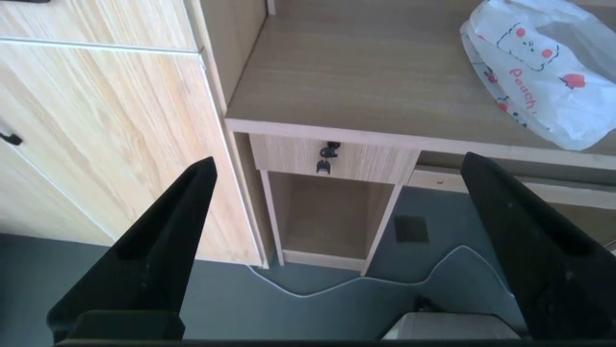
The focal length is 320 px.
[INFO] distance camera to the bag at <544, 66>: 41cm
[INFO] lens-to-point at <410, 273> distance: 110cm
[INFO] the open cubby at <327, 217> depth from viewpoint: 109cm
